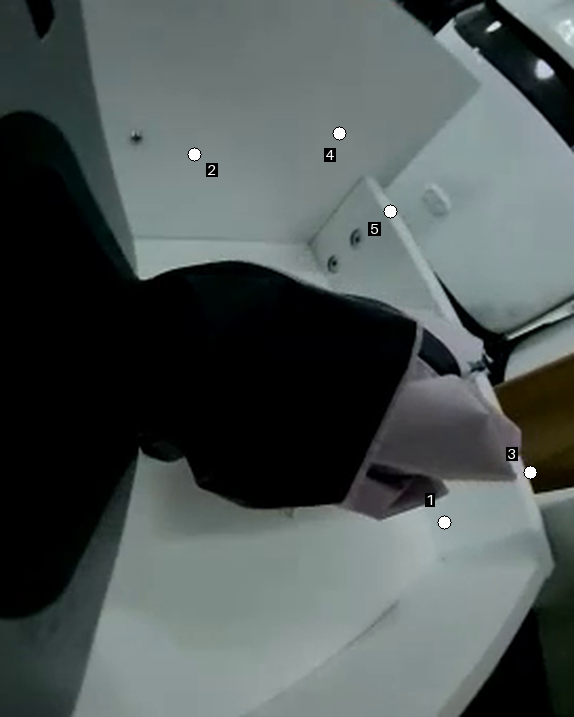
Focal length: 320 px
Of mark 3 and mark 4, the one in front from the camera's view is mark 4.
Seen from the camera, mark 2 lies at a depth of 0.186 m.
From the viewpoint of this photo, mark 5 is 0.236 m away.
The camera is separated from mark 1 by 0.213 m.
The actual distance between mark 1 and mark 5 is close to 0.250 m.
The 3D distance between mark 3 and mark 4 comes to 0.366 m.
